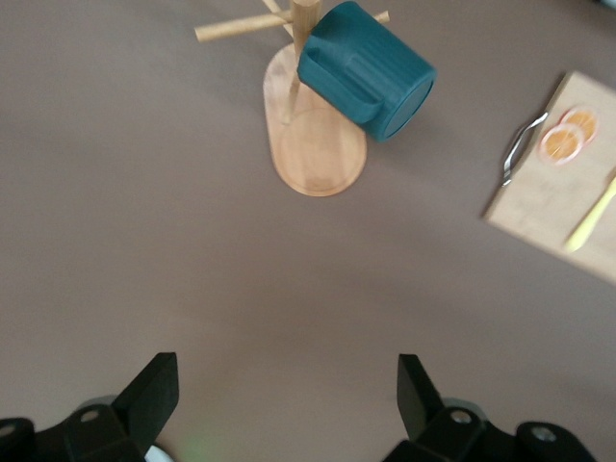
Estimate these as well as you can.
How much more must the gripper move forward for its fingers to be level with the cup seen at (361, 72)? No need to be exact.
14 cm

To line the tool tip up with the cup seen at (361, 72), do you move up or down in the image?
Up

What lateral correction lines the TCP up with the cup seen at (361, 72)? No need to be exact.
5 cm to the right

